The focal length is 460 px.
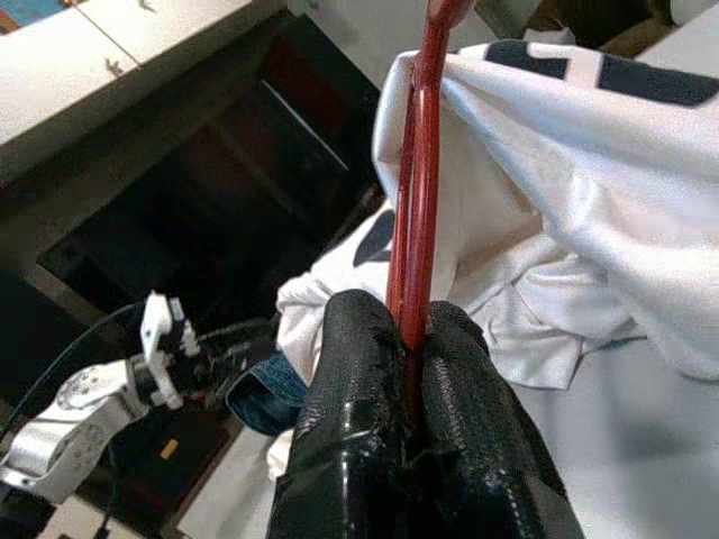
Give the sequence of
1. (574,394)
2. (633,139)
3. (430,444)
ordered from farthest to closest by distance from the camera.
(574,394) → (633,139) → (430,444)

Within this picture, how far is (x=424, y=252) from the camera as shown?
0.081 m

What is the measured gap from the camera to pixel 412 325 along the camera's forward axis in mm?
78

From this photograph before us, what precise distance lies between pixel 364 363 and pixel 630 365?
23.8cm

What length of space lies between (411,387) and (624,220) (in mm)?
157

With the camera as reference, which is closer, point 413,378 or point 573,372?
point 413,378

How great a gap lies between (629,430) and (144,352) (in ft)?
1.219

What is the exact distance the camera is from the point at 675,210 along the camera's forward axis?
0.181 m

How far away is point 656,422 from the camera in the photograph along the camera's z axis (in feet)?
0.702

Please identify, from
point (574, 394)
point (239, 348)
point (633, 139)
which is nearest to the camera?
point (633, 139)

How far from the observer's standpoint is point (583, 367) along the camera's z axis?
275 millimetres

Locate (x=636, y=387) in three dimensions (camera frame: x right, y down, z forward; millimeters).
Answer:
(143, 62, 236)

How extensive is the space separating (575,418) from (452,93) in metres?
0.188

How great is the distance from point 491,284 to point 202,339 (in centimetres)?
28.4

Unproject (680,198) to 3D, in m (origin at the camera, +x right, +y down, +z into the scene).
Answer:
(0.126, -0.028, 0.179)

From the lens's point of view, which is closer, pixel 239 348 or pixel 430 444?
pixel 430 444

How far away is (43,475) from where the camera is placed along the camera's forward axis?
369 mm

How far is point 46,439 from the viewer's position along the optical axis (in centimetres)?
37.9

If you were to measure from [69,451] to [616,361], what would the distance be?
427mm

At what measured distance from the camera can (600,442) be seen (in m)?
0.231

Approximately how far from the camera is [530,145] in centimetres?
19.2

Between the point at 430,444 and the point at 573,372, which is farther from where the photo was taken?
the point at 573,372

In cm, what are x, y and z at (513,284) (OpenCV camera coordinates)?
(9.8, 1.0, 29.0)
